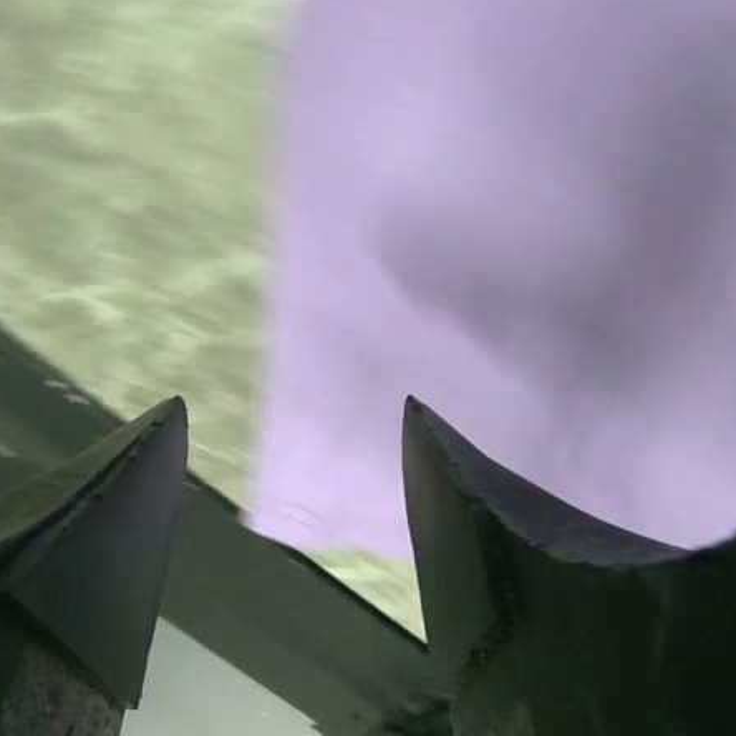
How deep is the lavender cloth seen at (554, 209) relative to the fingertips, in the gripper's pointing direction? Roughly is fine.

67 mm in the pointing direction.

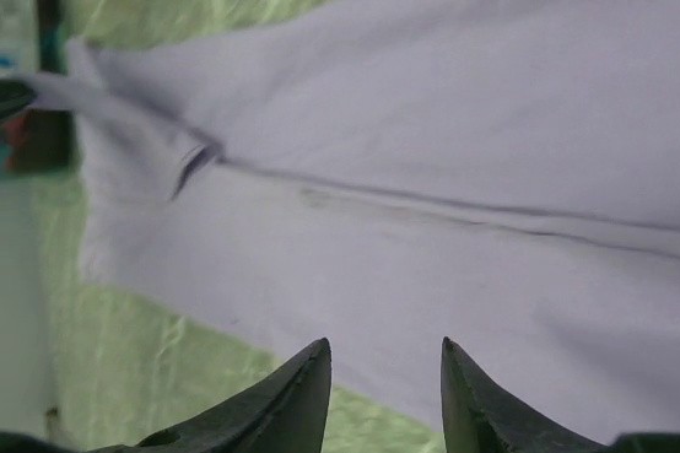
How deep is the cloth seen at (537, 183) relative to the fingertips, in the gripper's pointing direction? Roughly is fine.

88 mm in the pointing direction.

